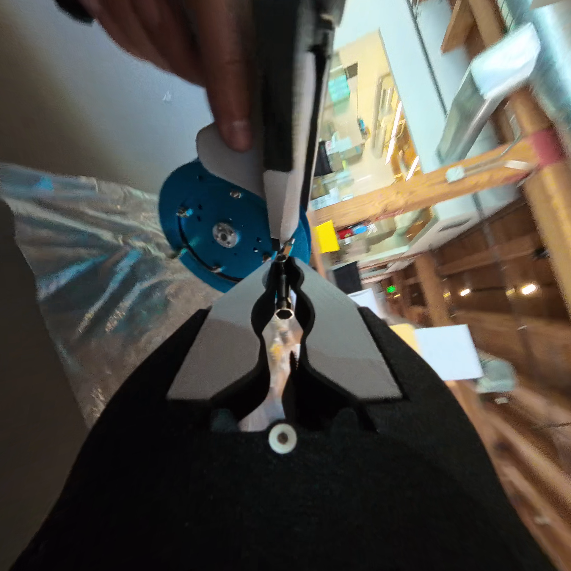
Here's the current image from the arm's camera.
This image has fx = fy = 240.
If I'm looking through this camera, how far away is the blue plate seen at (210, 222)? (Unit: feet) Just the number.
0.6

How far away from the viewer does the spot at (175, 1) sit? (Unit: feet) Just the number.
0.3

Guess how far the spot at (527, 473) is from the lens. (Unit: feet) Just the number.
15.8

In terms of depth, which comes first from the camera: the spot at (562, 362) or the spot at (5, 117)?
spot at (5, 117)

What depth does the camera see the spot at (437, 111) at? (Unit: feet) Just the number.
12.7

